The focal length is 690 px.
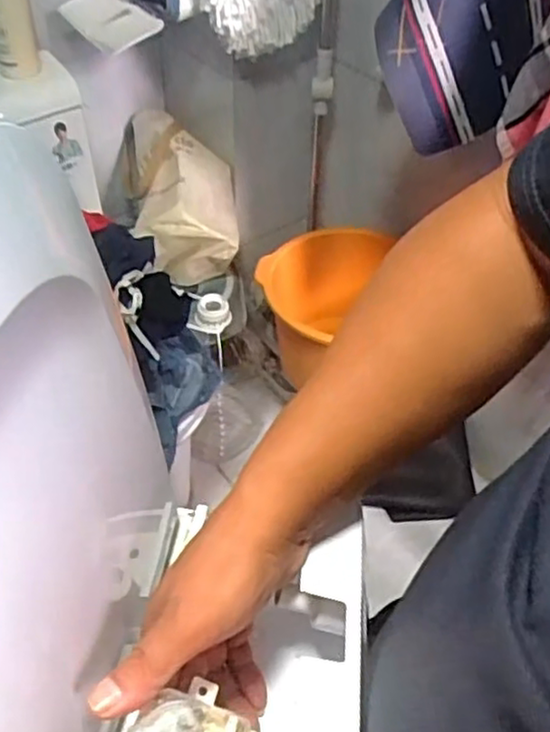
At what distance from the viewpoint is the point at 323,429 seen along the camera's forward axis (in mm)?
371

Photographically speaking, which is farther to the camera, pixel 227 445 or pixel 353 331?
pixel 227 445

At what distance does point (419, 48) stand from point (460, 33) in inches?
1.92

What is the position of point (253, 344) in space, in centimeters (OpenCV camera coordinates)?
(-4.9, -4.7, 152.2)

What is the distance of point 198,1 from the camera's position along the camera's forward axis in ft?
3.36

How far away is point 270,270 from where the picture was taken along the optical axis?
132.8cm

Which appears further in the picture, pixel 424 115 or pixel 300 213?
pixel 300 213

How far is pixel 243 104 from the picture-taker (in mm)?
1207

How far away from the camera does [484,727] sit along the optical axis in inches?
9.97

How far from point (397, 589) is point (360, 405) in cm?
107.3

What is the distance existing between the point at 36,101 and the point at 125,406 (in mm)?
860

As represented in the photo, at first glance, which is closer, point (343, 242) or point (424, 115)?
point (424, 115)

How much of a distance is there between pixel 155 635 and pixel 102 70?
113.0 centimetres

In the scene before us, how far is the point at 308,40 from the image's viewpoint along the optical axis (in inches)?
45.38

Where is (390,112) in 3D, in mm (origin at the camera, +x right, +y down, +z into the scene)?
(210, -461, 1295)

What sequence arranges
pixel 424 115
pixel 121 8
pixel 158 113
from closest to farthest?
pixel 424 115
pixel 121 8
pixel 158 113

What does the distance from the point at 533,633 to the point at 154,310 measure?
0.85 metres

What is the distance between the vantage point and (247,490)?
37.0 centimetres

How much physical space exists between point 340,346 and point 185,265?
1064mm

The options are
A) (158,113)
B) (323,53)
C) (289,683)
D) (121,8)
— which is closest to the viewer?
(289,683)

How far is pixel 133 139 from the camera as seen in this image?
1.32 metres

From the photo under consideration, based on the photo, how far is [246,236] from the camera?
1.48 meters

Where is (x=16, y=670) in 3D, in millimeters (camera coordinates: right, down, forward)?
(-133, 157, 348)
